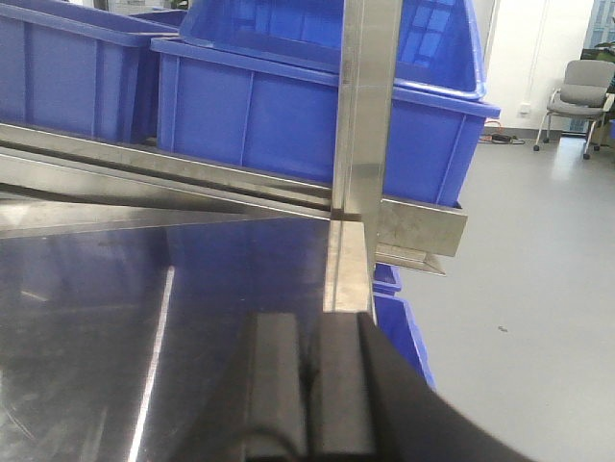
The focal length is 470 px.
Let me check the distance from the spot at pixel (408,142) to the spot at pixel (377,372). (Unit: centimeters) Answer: 59.7 cm
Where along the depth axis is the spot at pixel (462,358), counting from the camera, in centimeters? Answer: 160.6 cm
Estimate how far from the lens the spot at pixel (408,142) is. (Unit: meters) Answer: 0.657 m
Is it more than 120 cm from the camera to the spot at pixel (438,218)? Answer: No
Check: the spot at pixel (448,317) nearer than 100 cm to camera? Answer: No
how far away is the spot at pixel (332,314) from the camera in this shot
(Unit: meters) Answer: 0.110 m
